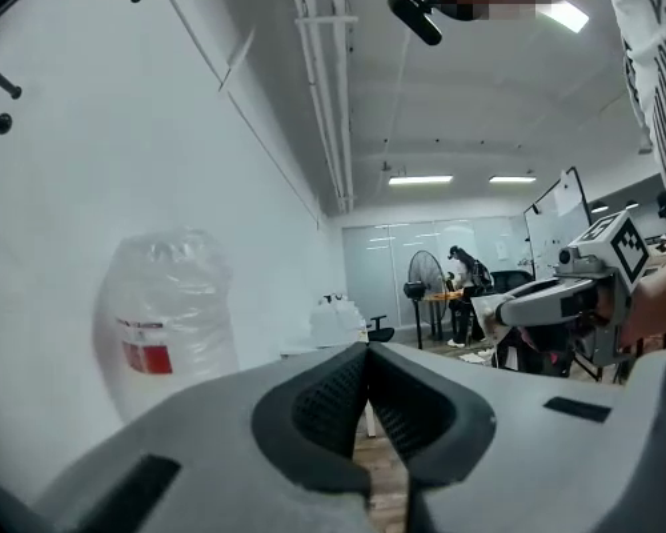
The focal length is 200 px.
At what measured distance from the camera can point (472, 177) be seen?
3.582 meters

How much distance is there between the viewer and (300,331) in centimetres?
189.9

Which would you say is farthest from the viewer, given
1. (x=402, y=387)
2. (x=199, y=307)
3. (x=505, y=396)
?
(x=199, y=307)

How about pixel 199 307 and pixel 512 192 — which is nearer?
pixel 199 307

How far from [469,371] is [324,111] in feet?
6.835

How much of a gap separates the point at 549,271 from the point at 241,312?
236.9 centimetres

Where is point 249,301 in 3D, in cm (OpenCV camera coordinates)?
(-45.3, 19.5, 108.2)

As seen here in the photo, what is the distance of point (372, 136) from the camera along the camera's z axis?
303.8 cm

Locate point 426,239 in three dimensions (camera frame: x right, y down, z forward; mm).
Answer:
(2037, -579, 4036)

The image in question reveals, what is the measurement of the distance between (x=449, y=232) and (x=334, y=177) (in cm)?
286.4

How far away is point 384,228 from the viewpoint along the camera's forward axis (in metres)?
4.211

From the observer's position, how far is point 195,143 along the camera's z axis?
2.117 feet

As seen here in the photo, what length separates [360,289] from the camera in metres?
4.230

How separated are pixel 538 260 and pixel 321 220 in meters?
3.206

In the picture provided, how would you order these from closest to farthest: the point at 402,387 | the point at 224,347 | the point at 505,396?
the point at 505,396
the point at 402,387
the point at 224,347

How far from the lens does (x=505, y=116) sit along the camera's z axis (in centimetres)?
205.7

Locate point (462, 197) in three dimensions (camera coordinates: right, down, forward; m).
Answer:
(3.015, -1.587, 3.916)

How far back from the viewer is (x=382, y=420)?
8.6 centimetres

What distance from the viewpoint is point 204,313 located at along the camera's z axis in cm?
39.5

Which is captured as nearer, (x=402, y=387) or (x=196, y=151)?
(x=402, y=387)

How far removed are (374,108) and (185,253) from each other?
3172 millimetres

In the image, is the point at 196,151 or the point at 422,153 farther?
the point at 422,153

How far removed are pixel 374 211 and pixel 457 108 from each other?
8.520ft
